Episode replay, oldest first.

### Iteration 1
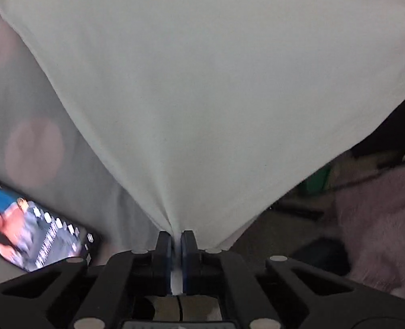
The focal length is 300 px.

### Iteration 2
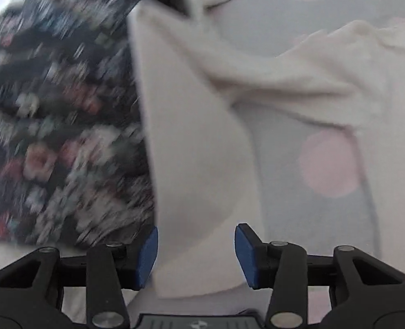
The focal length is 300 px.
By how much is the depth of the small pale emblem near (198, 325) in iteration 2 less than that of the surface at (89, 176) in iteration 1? 8.2 inches
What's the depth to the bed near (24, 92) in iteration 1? 10.2 inches

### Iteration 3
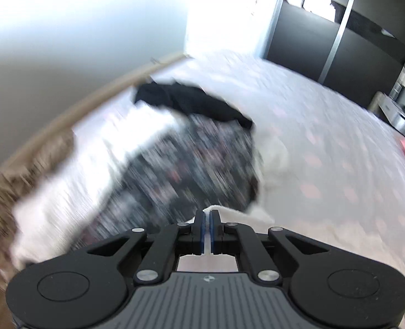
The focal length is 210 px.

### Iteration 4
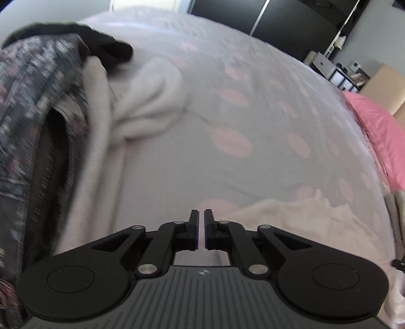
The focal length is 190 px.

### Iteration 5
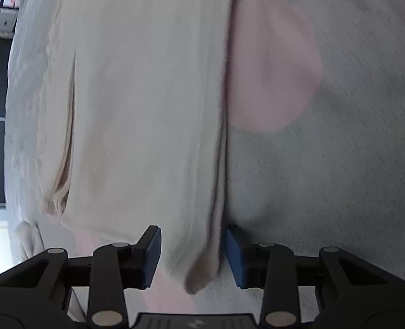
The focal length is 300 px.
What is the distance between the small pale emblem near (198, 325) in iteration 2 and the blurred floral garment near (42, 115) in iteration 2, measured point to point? 6.5 inches
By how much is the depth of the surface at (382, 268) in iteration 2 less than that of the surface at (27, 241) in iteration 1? 6.2 inches
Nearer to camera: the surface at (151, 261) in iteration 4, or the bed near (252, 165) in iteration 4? The surface at (151, 261) in iteration 4
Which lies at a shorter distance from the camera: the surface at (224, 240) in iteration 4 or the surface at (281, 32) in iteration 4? The surface at (224, 240) in iteration 4
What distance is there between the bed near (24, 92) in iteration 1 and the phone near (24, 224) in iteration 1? 5.2 inches
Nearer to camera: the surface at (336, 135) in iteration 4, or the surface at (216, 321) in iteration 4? The surface at (216, 321) in iteration 4
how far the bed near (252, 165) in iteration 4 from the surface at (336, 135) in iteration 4 17.9 inches
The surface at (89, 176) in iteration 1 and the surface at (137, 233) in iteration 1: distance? 2.8 inches
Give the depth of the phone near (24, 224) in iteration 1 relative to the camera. 9.4 inches
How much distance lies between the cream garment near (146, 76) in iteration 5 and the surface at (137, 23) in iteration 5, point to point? 1.9 inches
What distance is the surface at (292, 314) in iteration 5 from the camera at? 2.4 inches
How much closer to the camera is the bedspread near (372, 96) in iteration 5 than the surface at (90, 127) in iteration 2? 3.6 inches
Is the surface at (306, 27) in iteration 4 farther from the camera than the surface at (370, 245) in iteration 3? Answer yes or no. Yes
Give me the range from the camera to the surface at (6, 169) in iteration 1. 9.7 inches
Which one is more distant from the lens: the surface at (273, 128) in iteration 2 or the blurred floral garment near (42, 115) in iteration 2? The surface at (273, 128) in iteration 2
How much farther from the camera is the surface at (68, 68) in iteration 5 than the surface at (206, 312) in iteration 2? 3.5 inches
